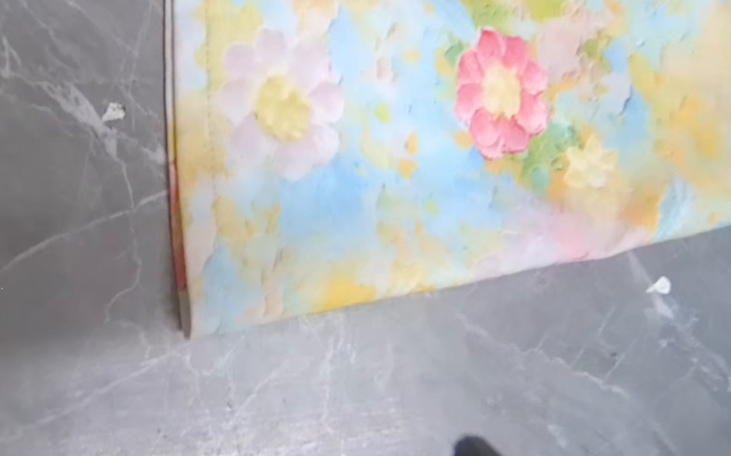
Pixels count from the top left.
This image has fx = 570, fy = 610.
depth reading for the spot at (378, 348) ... 23cm.
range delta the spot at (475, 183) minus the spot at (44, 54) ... 8cm.
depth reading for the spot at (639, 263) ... 29cm.
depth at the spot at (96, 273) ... 17cm.
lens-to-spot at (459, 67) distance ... 24cm.
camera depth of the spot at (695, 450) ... 31cm.
